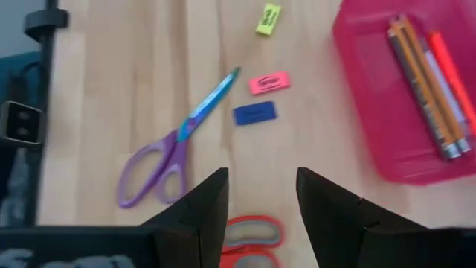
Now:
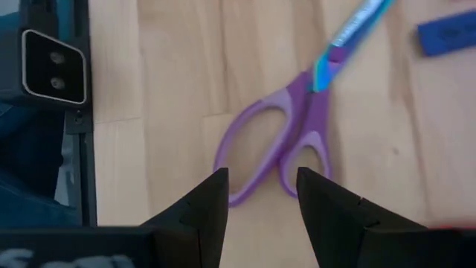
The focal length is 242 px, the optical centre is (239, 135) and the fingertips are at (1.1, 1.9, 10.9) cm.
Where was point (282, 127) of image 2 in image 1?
[159, 161]
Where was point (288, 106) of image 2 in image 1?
[163, 149]
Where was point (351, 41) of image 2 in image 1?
[200, 115]
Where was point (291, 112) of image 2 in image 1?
[164, 152]
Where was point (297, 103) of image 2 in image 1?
[168, 147]
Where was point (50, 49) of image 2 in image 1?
[21, 111]
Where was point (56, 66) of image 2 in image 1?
[23, 121]
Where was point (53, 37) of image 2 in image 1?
[24, 104]
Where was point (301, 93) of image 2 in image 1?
[171, 142]
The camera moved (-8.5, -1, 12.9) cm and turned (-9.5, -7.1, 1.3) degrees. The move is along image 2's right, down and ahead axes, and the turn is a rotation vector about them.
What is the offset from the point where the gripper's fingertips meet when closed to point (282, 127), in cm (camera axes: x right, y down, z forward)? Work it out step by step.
In image 1: (159, 161)
Lens distortion: small
Corrected for the turn = (159, 161) rotated by (9.5, 7.1, -1.3) degrees = (192, 122)
Shift in x = 192 - 282 = -90 px
Pixels from centre = 192 - 239 = -47 px
Depth = (focal length * move right - pixels from centre * move ahead) / shift = (242 * (-8.5) - (-47) * 12.9) / (-90) = (-2057 - (-606.3)) / (-90) = -1450.7 / (-90) = 16.1 cm
Right of the camera = (x - centre x) * depth / focal length = (282 - 239) * 16.1 / 242 = 2.9 cm
Down from the camera = (y - centre y) * depth / focal length = (127 - 135) * 16.1 / 242 = -0.5 cm
Offset = (right, down, depth) - fingertips = (2.9, -0.5, 16.1) - (1.1, 1.9, 10.9) = (1.8, -2.4, 5.2) cm
Would the fingertips close on that exact spot? no
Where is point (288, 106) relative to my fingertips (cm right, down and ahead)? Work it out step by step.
In image 1: (163, 149)
Lens distortion: small
Corrected for the turn = (163, 149) rotated by (9.5, 7.1, -1.3) degrees = (195, 110)
Shift in x = 195 - 288 = -93 px
Pixels from centre = 195 - 239 = -44 px
Depth = (focal length * move right - pixels from centre * move ahead) / shift = (242 * (-8.5) - (-44) * 12.9) / (-93) = (-2057 - (-567.6)) / (-93) = -1489.4 / (-93) = 16.0 cm
Right of the camera = (x - centre x) * depth / focal length = (288 - 239) * 16.0 / 242 = 3.2 cm
Down from the camera = (y - centre y) * depth / focal length = (106 - 135) * 16.0 / 242 = -1.9 cm
Offset = (right, down, depth) - fingertips = (3.2, -1.9, 16.0) - (1.1, 1.9, 10.9) = (2.1, -3.8, 5.1) cm
Would the fingertips close on that exact spot? no
